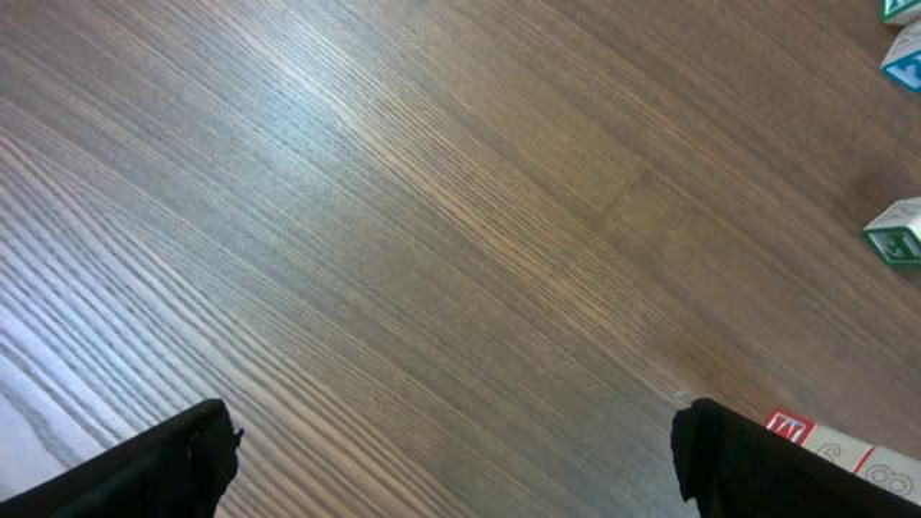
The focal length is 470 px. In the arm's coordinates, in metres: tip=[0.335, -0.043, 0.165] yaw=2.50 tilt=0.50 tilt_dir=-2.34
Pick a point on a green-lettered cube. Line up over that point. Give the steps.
Green-lettered cube: pixel (894, 230)
Where the gripper would land: (439, 328)
Gap right in the image ~ 0.265 m
Gap up in the image ~ 0.061 m
Image right, in the arm's axes = (cos(yaw), sin(yaw)) = (cos(2.50), sin(2.50)) = (-0.801, 0.598)
Image up, in the arm's axes = (-sin(yaw), cos(yaw)) = (-0.598, -0.801)
Move = gap right * image right + gap up * image up = 0.265 * (-0.801, 0.598) + 0.061 * (-0.598, -0.801) = (-0.249, 0.110) m
Target = tip + move = (0.335, -0.043) + (-0.249, 0.110) = (0.086, 0.067) m
Length of the move = sqrt((-0.249)**2 + 0.110**2) = 0.272 m
Lined up before the move (within 0.02 m)? 0.272 >= 0.02, so no
